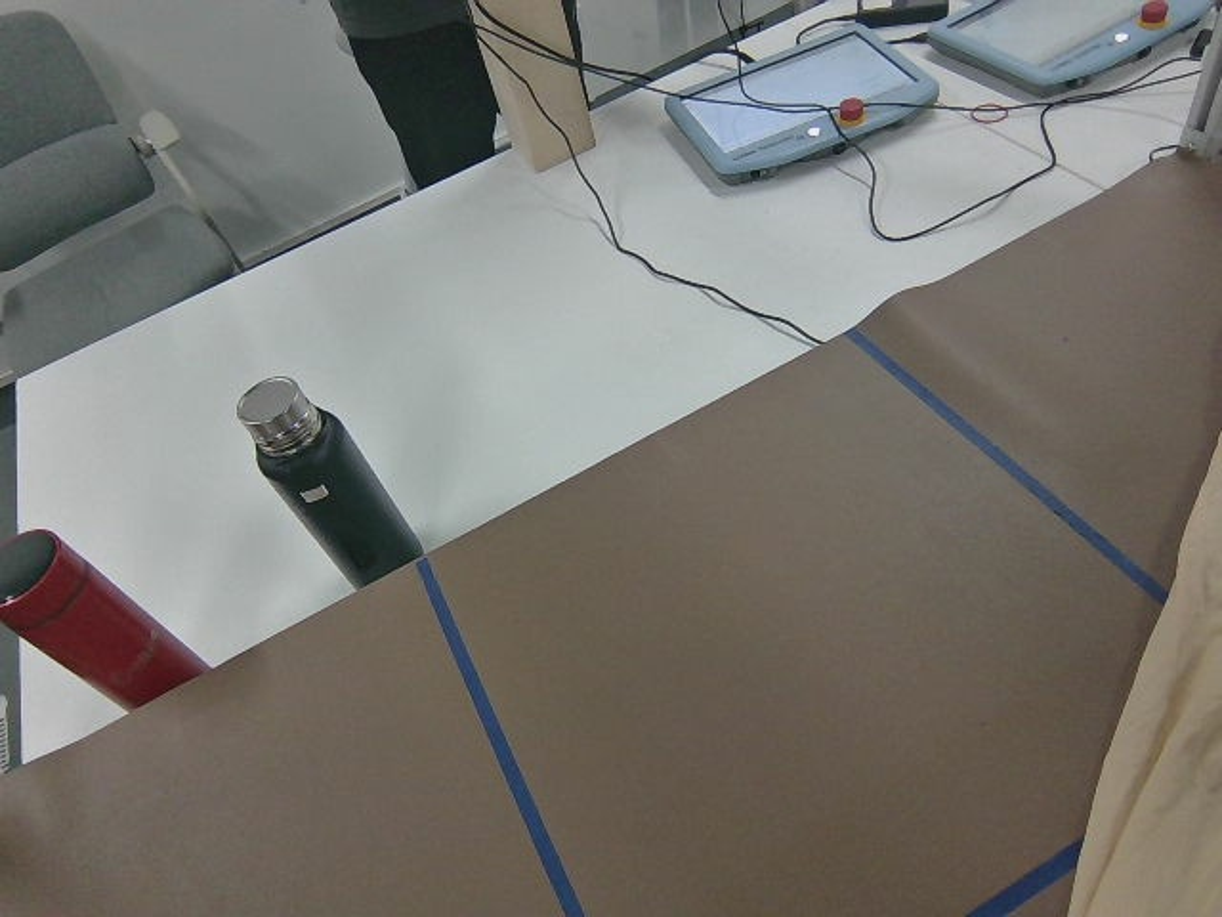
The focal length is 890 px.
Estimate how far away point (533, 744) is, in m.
0.572
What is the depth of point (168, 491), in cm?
94.9
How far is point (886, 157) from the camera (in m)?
1.067
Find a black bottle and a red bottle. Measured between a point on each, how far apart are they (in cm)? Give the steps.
Black bottle: at (335, 488), depth ~ 67.6 cm
Red bottle: at (86, 619), depth ~ 61.6 cm
Difference in the image plane ~ 17.9 cm
Depth difference = 67.6 - 61.6 = 6.0 cm
Total distance = sqrt(difference in the image plane**2 + depth difference**2) = sqrt(17.9**2 + 6.0**2) = 18.9 cm
